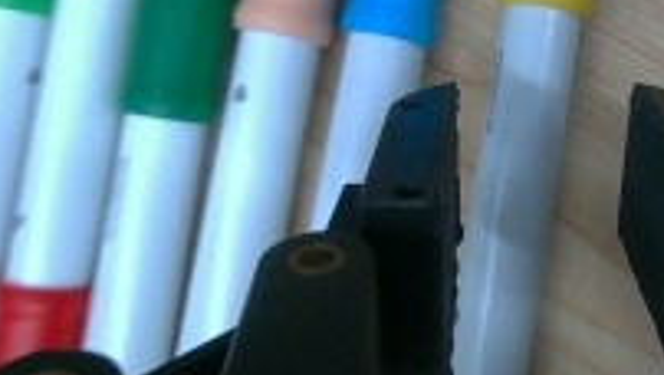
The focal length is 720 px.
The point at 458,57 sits 13.5 cm from the camera.
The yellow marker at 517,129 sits 12.2 cm from the camera.
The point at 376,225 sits 7.5 cm from the camera.
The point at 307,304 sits 6.7 cm from the camera.
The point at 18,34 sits 14.0 cm from the camera.
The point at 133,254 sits 13.7 cm from the camera.
